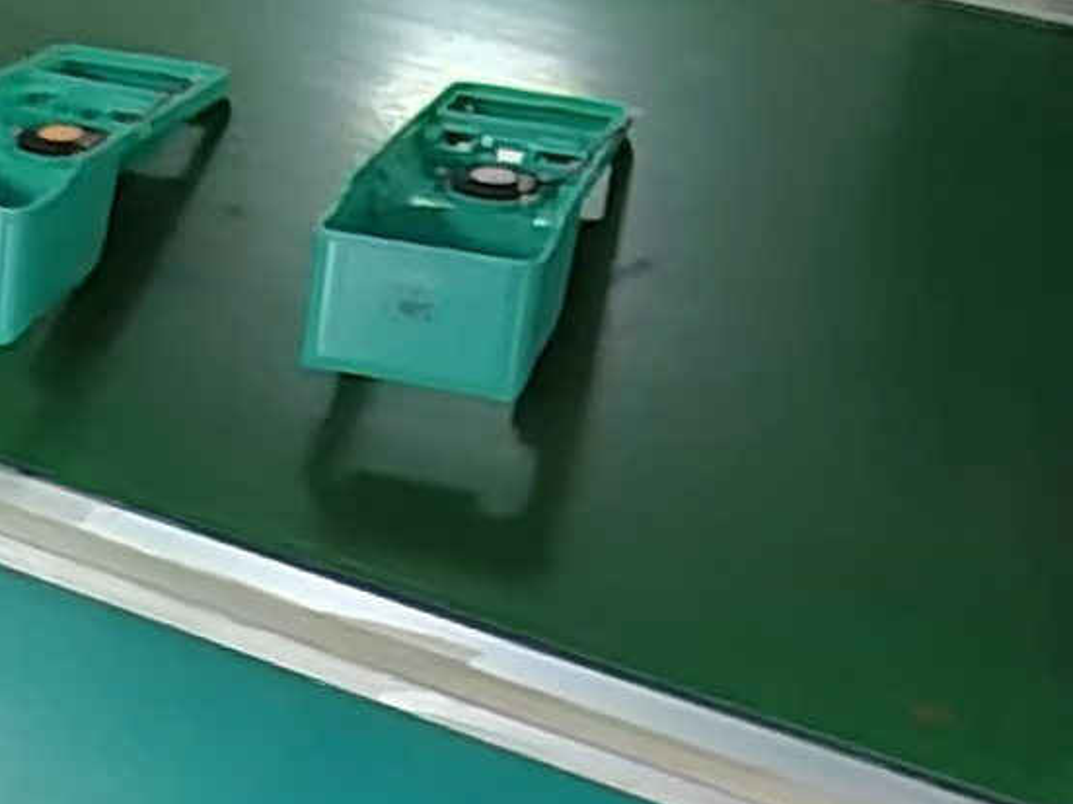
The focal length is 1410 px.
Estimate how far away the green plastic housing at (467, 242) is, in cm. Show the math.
Edge pixels: (509, 87), (397, 385)
Real span ≈ 11.9 cm
Apparent span = √((509 - 397)² + (385 - 87)²) = 318 px
Distance from the camera = focal length · real span / apparent span = 1410 · 11.9 / 318 = 52.8 cm
